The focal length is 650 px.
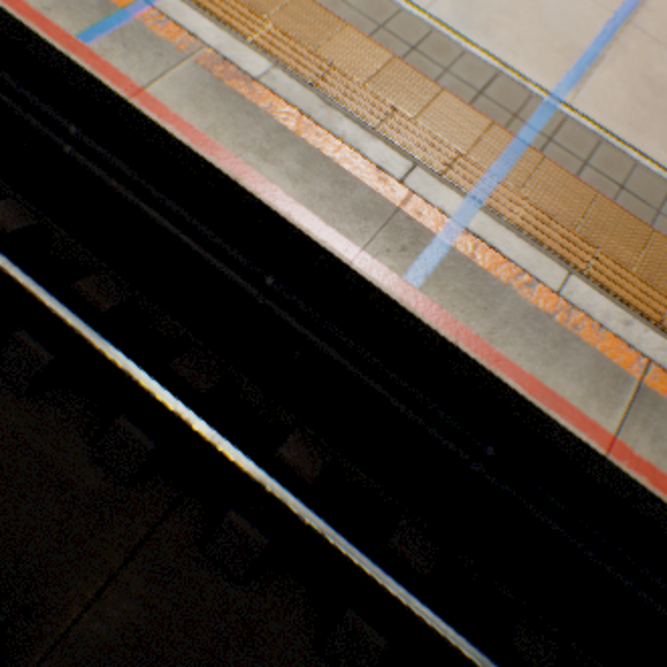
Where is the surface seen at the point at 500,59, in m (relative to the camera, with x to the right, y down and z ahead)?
(1.47, -2.42, 5.34)

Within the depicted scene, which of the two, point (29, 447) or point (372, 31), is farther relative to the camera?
point (372, 31)

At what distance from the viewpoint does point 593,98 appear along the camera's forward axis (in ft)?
17.6

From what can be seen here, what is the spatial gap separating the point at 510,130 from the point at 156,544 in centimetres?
405

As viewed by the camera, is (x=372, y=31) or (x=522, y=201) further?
(x=372, y=31)

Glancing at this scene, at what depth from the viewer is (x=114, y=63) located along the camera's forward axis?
4597mm

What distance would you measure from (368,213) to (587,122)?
2273mm

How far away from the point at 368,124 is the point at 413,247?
1101 millimetres

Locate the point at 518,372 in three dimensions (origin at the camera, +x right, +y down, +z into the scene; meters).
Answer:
(1.20, 0.22, 4.23)

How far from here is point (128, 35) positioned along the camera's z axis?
186 inches

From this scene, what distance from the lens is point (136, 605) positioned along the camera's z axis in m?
4.48

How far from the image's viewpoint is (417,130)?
4.86 meters

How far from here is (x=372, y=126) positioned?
189 inches

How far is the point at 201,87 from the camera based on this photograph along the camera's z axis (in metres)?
4.66

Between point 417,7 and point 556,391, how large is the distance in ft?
11.7

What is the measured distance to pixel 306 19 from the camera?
202 inches

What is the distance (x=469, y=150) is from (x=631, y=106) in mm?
1754

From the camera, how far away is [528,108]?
5.20 meters

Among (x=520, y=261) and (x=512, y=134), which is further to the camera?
(x=512, y=134)

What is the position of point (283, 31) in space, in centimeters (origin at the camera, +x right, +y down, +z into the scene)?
(-40, -250, 502)

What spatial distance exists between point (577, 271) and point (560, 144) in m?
1.21
